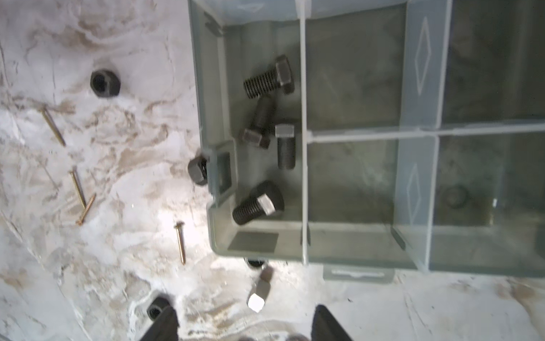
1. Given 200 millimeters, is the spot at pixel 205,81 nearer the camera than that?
yes
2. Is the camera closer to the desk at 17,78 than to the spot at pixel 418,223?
no
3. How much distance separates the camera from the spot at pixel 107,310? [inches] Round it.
10 inches
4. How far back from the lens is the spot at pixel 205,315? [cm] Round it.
24 centimeters
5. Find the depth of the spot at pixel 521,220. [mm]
183 millimeters
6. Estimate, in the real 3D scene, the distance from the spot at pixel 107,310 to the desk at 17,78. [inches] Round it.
10 inches
